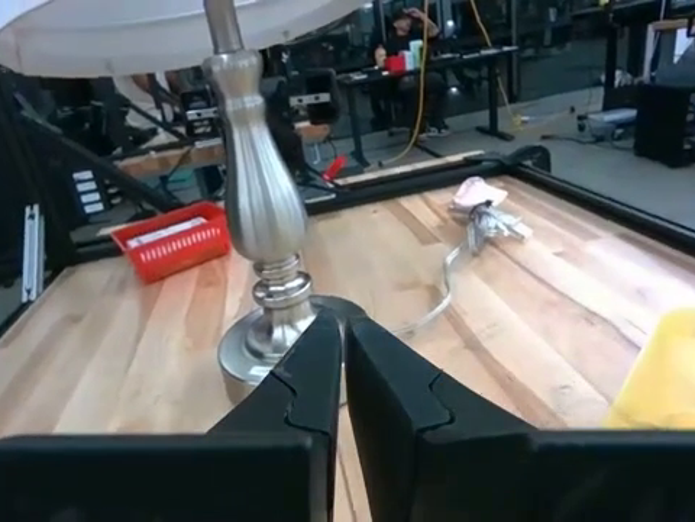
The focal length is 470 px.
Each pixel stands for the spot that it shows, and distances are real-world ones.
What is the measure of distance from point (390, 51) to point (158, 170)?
3468 millimetres

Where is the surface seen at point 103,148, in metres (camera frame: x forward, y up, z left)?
(1.816, 0.453, 0.985)

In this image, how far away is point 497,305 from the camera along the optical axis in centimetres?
44.1

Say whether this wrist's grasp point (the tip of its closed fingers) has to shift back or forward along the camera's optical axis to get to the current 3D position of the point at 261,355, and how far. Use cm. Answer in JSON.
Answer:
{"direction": "forward", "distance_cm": 23.9}

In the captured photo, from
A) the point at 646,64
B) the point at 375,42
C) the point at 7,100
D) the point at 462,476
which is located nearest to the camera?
the point at 462,476

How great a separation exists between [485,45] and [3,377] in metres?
5.130

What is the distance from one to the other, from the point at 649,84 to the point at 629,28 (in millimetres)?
868

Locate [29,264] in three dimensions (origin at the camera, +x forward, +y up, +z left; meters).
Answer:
(0.625, -0.005, 0.449)

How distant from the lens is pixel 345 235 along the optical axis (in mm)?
654

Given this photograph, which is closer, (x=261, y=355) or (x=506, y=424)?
(x=506, y=424)

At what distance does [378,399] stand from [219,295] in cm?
47.9

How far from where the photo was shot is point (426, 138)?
514.8 cm

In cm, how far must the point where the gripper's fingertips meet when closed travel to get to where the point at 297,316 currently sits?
24.3

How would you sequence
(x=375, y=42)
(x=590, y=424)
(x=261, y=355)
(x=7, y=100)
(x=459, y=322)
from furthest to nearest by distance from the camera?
1. (x=375, y=42)
2. (x=7, y=100)
3. (x=459, y=322)
4. (x=261, y=355)
5. (x=590, y=424)

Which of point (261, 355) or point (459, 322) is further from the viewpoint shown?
point (459, 322)

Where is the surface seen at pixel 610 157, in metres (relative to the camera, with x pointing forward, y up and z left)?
(3.590, 0.750, -1.891)

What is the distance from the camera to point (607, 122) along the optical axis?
392.9cm

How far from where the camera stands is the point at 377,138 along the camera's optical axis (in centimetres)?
518.8

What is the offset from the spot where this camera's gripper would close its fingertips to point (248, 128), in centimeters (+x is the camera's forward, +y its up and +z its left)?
(19.5, 10.5, 6.5)

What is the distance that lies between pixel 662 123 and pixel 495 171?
308.9 cm

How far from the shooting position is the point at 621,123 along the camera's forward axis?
153.77 inches

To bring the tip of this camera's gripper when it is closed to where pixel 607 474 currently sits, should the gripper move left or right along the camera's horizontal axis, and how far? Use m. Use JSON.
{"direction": "right", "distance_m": 0.020}

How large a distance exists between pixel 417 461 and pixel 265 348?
29.7 cm

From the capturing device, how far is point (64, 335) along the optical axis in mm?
498

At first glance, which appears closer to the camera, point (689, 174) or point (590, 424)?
point (590, 424)

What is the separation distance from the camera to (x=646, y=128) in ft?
11.037

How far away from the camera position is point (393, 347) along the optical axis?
88mm
